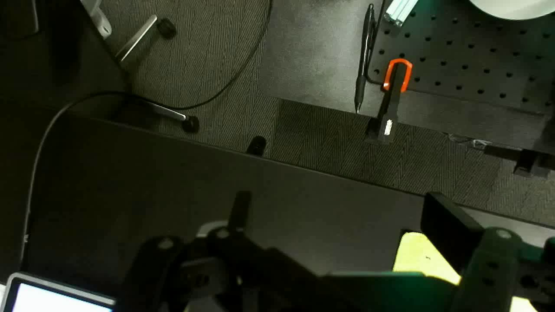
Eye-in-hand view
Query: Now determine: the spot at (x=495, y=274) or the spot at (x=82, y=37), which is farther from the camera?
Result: spot at (x=82, y=37)
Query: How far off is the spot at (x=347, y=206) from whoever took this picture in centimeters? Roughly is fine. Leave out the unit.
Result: 52
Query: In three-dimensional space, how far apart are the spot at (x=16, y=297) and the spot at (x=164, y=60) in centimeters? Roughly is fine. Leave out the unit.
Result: 108
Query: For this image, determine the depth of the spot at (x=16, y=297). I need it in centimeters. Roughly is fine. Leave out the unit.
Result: 62
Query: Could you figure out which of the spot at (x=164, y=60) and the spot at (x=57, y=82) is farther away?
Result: spot at (x=164, y=60)
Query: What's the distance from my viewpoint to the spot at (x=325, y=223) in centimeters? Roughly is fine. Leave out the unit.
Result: 53
